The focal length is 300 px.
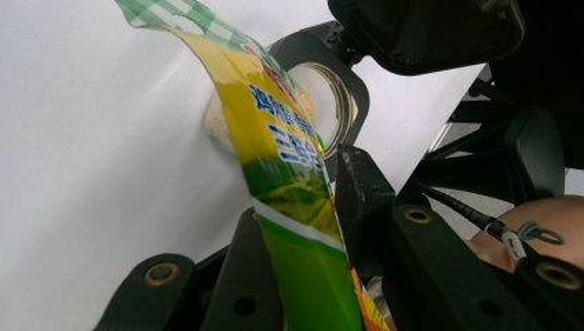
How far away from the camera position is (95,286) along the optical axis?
7.87 inches

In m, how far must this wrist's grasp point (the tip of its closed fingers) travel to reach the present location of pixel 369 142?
0.216

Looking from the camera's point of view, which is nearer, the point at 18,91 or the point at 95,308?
the point at 18,91

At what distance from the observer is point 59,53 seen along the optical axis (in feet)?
0.562

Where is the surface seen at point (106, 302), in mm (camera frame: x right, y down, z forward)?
(-128, 95, 205)

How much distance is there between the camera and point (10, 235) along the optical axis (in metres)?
0.172

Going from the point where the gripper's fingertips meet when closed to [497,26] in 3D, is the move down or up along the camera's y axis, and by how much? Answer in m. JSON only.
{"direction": "up", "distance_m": 0.061}

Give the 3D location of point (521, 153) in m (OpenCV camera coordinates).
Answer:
(0.279, -0.015, 0.360)

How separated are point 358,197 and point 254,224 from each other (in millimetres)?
30

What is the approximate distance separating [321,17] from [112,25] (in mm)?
162

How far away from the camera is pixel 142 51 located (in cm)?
19.3

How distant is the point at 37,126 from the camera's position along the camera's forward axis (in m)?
0.171

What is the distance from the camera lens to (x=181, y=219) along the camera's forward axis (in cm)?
22.4

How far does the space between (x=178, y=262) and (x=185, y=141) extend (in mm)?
164

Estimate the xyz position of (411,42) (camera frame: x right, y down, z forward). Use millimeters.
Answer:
(62, -64, 155)

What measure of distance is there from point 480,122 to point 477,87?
155mm

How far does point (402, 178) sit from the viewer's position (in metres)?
0.351

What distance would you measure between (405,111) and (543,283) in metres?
0.297

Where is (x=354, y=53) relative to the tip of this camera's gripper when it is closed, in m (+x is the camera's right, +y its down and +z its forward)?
(0.028, -0.069, 0.067)

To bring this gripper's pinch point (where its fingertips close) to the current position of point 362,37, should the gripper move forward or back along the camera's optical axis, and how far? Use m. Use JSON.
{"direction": "forward", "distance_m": 0.055}

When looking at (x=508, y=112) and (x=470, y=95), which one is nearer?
(x=508, y=112)

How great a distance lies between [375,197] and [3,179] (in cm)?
20.4

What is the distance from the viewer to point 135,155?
7.90 inches

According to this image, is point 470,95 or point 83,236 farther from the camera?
point 470,95

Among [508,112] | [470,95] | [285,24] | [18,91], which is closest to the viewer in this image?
[18,91]

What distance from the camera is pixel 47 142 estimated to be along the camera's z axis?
0.175 meters

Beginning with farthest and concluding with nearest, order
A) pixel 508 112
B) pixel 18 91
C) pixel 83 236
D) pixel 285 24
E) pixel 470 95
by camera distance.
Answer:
pixel 470 95 > pixel 508 112 > pixel 285 24 > pixel 83 236 > pixel 18 91
